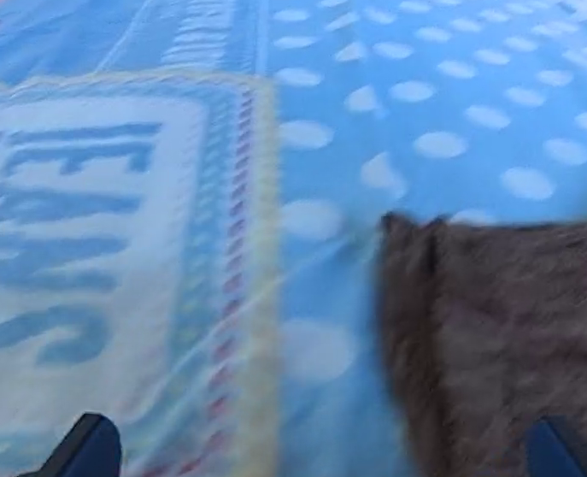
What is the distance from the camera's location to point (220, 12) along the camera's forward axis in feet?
1.52

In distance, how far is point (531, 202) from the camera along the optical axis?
0.846 ft

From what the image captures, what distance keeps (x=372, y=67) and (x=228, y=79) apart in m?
0.11

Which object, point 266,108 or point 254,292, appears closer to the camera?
point 254,292

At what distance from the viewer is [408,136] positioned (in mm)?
300

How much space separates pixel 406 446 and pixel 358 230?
10.6 cm

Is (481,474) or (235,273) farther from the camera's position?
(235,273)

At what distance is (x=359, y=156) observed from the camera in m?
0.28

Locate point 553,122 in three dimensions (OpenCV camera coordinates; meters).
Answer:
(0.179, -0.083, 0.325)

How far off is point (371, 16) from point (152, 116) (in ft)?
0.85

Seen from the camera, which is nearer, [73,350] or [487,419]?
[487,419]

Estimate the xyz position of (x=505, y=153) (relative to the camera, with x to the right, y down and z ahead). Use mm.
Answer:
(126, -52, 293)

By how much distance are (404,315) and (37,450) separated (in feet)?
0.47

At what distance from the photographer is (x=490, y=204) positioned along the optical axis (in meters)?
0.25

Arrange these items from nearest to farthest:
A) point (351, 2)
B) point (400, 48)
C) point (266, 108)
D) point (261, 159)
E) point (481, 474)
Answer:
point (481, 474), point (261, 159), point (266, 108), point (400, 48), point (351, 2)

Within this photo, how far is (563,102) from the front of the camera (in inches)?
13.75

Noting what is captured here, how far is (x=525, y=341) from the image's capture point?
0.18 m

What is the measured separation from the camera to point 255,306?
0.20 m

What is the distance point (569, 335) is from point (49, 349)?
20.2cm

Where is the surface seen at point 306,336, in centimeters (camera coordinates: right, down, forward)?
(0.5, 3.6, 18.9)

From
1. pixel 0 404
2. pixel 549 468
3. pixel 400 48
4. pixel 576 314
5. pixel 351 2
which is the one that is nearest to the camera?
pixel 549 468

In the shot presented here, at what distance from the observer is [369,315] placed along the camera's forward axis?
0.20 metres

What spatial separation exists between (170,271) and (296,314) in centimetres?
5.7
